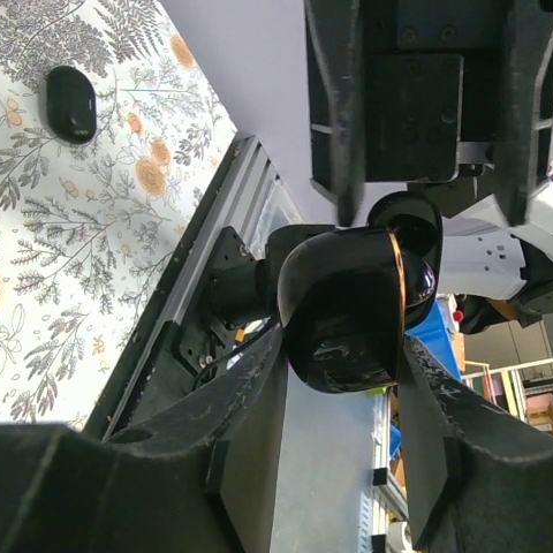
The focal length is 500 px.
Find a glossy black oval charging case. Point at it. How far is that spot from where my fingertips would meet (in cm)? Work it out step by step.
Where the fingertips would meet: at (340, 344), depth ≈ 14.9 cm
Glossy black oval charging case: at (69, 91), depth ≈ 39.9 cm
Ahead = object depth - fingertip depth = 39.9 - 14.9 = 25.0 cm
Right of the fingertips ≈ -22.4 cm
Down from the fingertips ≈ -17.3 cm
Distance = √(ahead² + right² + down²) = √(25.0² + (-22.4)² + (-17.3)²) = 37.8 cm
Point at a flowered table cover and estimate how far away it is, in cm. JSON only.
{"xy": [21, 225], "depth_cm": 35.0}
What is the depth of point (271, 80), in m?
0.69
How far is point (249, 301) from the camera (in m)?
0.51
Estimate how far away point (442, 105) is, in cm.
19.8
